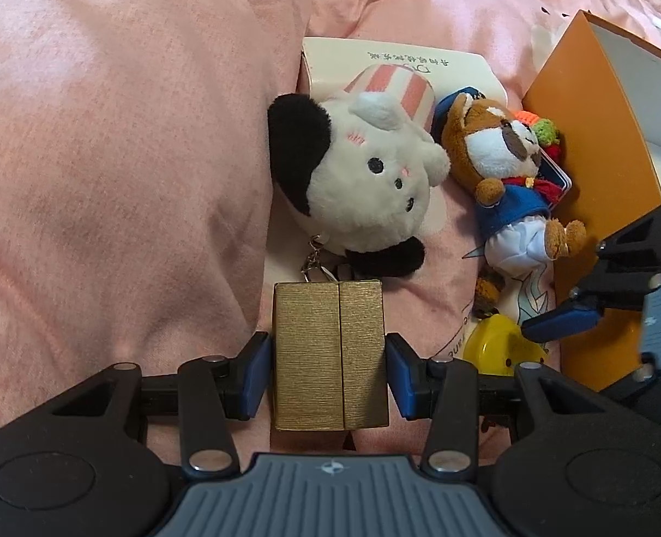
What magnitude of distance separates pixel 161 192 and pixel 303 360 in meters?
0.075

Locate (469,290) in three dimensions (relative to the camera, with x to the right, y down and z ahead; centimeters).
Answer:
(8.3, 1.4, 23.6)

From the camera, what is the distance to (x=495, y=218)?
0.731 feet

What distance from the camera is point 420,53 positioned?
0.887ft

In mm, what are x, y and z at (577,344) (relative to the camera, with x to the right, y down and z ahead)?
(165, 53, 235)

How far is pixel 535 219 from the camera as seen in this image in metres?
0.208

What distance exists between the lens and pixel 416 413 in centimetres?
10.6

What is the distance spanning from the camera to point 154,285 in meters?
0.112

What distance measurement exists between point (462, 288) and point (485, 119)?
0.103m

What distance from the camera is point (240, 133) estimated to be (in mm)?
149

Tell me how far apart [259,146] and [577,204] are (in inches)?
8.67

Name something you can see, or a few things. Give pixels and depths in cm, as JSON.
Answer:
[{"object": "gold box", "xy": [330, 353], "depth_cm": 14.5}]

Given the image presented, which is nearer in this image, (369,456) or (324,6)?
(369,456)

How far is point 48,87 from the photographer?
0.086 meters

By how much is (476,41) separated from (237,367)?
34.4 centimetres

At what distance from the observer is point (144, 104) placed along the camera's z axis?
0.110 meters

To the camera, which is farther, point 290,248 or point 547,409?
point 290,248

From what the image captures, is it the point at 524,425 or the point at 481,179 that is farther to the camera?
the point at 481,179
